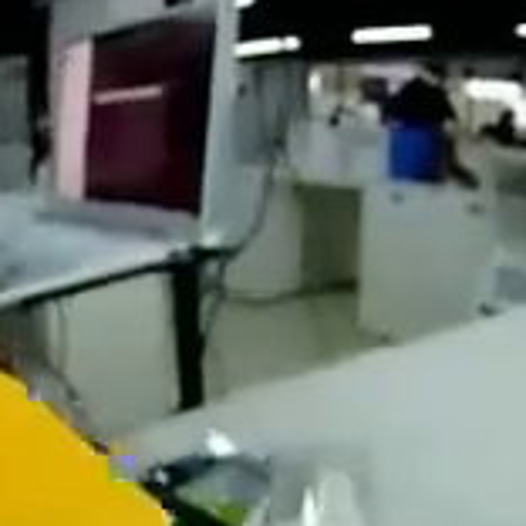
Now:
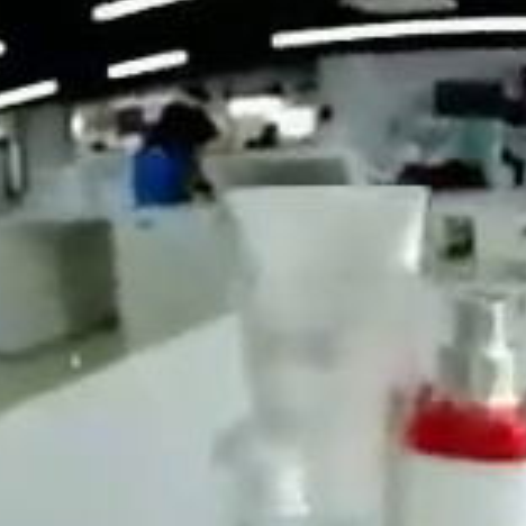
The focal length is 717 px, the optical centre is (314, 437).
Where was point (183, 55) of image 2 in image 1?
[428, 31]
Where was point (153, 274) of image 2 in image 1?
[397, 246]
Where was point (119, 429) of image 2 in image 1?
[454, 392]
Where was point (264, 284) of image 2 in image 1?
out of view
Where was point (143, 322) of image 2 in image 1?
[381, 288]
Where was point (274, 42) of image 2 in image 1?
[520, 31]
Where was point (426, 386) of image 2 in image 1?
out of view
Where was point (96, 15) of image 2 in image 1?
out of view
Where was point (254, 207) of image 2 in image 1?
out of view
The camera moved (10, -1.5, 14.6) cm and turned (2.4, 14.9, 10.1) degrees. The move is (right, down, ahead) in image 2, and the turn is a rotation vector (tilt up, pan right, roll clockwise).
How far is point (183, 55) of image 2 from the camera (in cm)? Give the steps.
Match in image 1: (428, 31)
Lens distortion: too large to triangulate
Depth by eye ~ 411.2 cm
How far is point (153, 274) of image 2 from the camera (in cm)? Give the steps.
Match in image 1: (397, 246)
Lens distortion: too large to triangulate
Depth by eye ~ 270.3 cm
